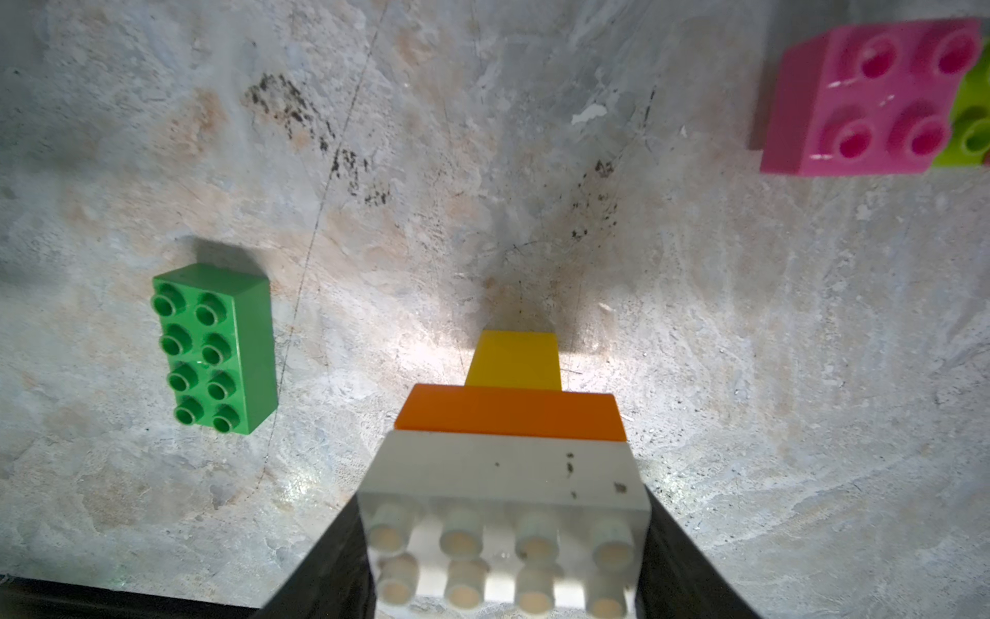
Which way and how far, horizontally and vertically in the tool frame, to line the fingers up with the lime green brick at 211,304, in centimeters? Left by 11.0 cm, then up by 3.0 cm
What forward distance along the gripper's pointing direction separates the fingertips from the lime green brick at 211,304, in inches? 2.1 in
